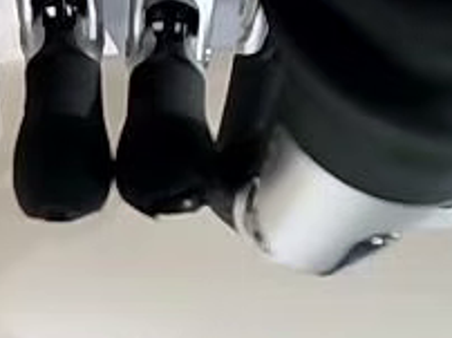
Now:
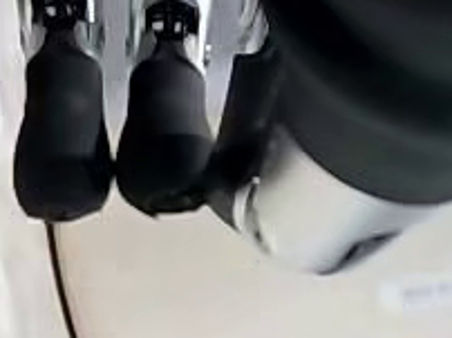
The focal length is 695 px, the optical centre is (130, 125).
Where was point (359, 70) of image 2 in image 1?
on the gripper
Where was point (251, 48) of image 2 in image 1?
on the gripper
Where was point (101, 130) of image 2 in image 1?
on the gripper
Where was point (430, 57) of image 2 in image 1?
on the gripper
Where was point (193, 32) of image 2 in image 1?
on the gripper
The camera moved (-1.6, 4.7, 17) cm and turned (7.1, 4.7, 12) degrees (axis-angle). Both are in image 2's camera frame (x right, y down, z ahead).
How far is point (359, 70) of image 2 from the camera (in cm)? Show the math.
Same point in image 1: it moves with the camera, so can't triangulate
Depth by eye ≈ 7.0 cm
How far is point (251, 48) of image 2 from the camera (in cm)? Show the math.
Same point in image 1: it moves with the camera, so can't triangulate
Depth by eye ≈ 11.8 cm
